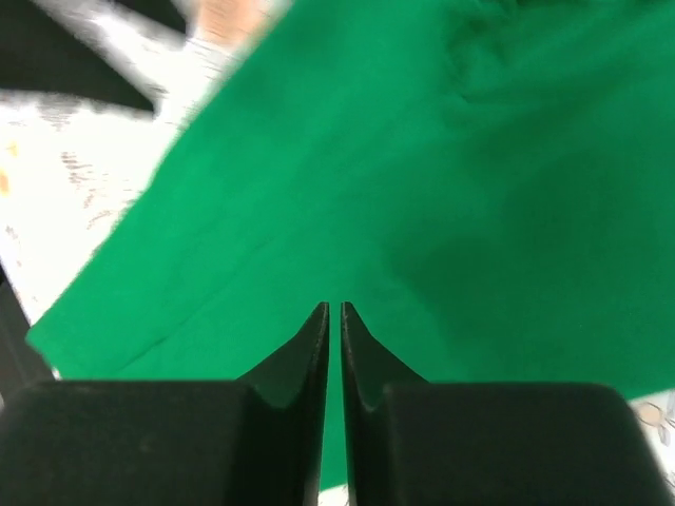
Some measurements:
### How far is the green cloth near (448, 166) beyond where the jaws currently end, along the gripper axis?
5.6 cm

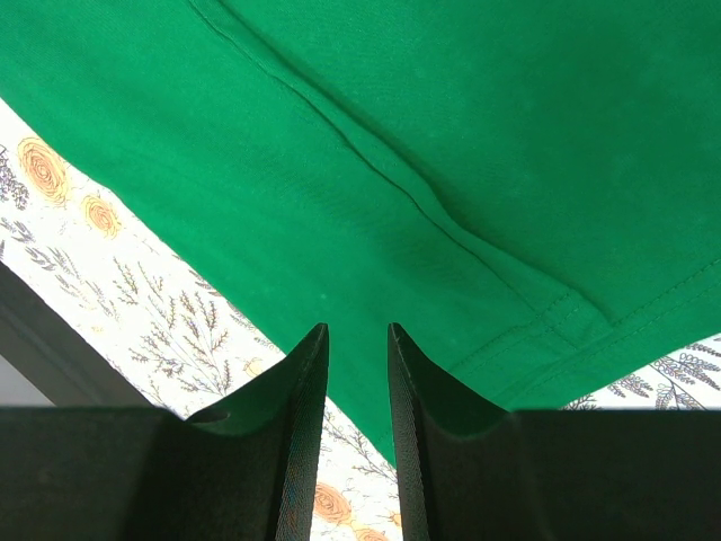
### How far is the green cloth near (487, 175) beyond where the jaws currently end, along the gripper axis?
4.1 cm

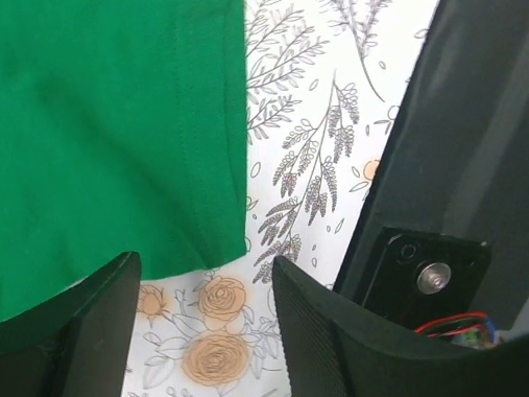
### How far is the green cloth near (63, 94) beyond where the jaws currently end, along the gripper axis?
6.5 cm

